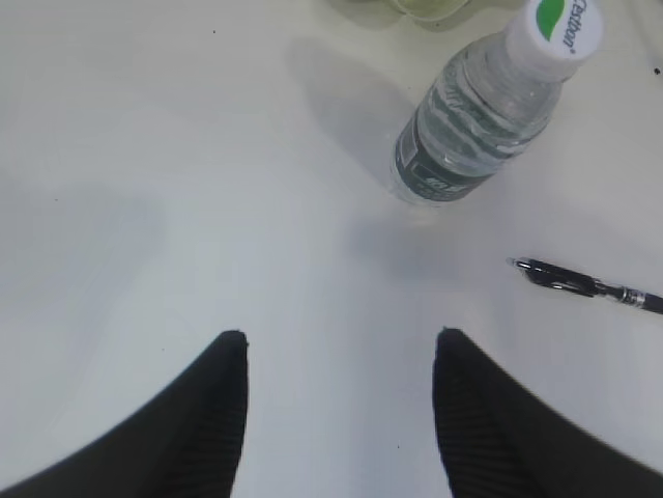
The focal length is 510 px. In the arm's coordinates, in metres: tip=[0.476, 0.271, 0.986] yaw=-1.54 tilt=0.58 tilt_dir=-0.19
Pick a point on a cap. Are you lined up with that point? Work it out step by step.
Cap: at (553, 35)
Spot straight below the gripper: (290, 346)
Error right in the image ≈ 0.083 m
Error up in the image ≈ 0.115 m
Image right, in the arm's axes = (cos(yaw), sin(yaw)) = (cos(-1.54), sin(-1.54)) = (0.031, -1.000)
Image up, in the arm's axes = (-sin(yaw), cos(yaw)) = (1.000, 0.031)
Move = error right × image right + error up × image up = 0.083 × (0.031, -1.000) + 0.115 × (1.000, 0.031) = (0.118, -0.079) m
New position = tip + move = (0.476, 0.271) + (0.118, -0.079) = (0.594, 0.192) m
Distance to move = √(0.118² + (-0.079)²) = 0.142 m
Lined up (within 0.02 m)? 0.142 ≥ 0.02, so no
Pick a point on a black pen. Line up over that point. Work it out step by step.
Black pen: at (542, 274)
Spot straight below the gripper: (290, 346)
Error right in the image ≈ 0.170 m
Error up in the image ≈ 0.049 m
Image right, in the arm's axes = (cos(yaw), sin(yaw)) = (cos(-1.54), sin(-1.54)) = (0.031, -1.000)
Image up, in the arm's axes = (-sin(yaw), cos(yaw)) = (1.000, 0.031)
Move = error right × image right + error up × image up = 0.170 × (0.031, -1.000) + 0.049 × (1.000, 0.031) = (0.054, -0.168) m
New position = tip + move = (0.476, 0.271) + (0.054, -0.168) = (0.530, 0.103) m
Distance to move = √(0.054² + (-0.168)²) = 0.176 m
Lined up to begin with (within 0.02 m)? 0.176 ≥ 0.02, so no
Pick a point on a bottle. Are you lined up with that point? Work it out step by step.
Bottle: at (493, 98)
Spot straight below the gripper: (290, 346)
Error right in the image ≈ 0.077 m
Error up in the image ≈ 0.109 m
Image right, in the arm's axes = (cos(yaw), sin(yaw)) = (cos(-1.54), sin(-1.54)) = (0.031, -1.000)
Image up, in the arm's axes = (-sin(yaw), cos(yaw)) = (1.000, 0.031)
Move = error right × image right + error up × image up = 0.077 × (0.031, -1.000) + 0.109 × (1.000, 0.031) = (0.111, -0.074) m
New position = tip + move = (0.476, 0.271) + (0.111, -0.074) = (0.587, 0.197) m
Distance to move = √(0.111² + (-0.074)²) = 0.133 m
Lined up (within 0.02 m)? 0.133 ≥ 0.02, so no
